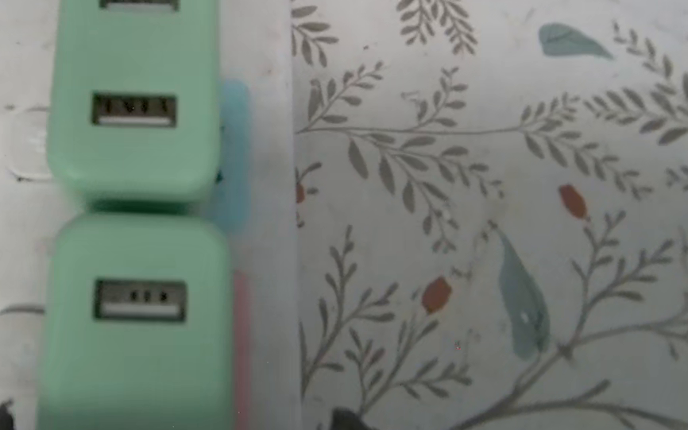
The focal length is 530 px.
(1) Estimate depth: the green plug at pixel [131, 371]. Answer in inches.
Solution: 2.7 in.
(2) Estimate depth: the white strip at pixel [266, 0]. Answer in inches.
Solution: 5.1 in.
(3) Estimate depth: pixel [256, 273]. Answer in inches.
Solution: 4.8 in.
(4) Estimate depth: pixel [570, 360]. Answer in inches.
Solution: 7.0 in.
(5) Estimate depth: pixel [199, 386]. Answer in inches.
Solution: 2.8 in.
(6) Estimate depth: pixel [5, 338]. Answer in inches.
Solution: 4.0 in.
